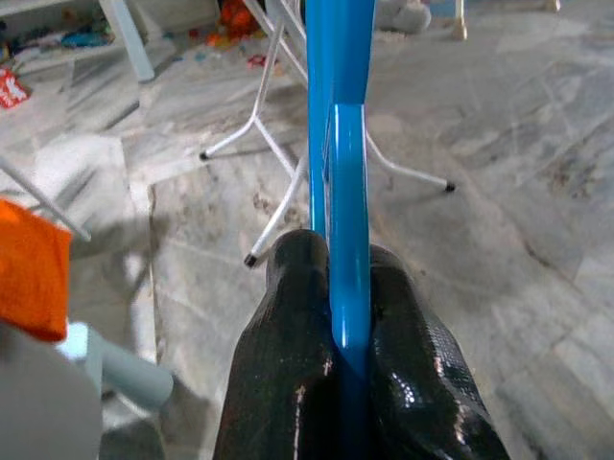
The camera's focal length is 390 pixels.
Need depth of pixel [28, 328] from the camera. About 30.4 centimeters.
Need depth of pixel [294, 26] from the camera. About 65.5 centimeters.
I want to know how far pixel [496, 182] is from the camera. About 106.2 centimeters.
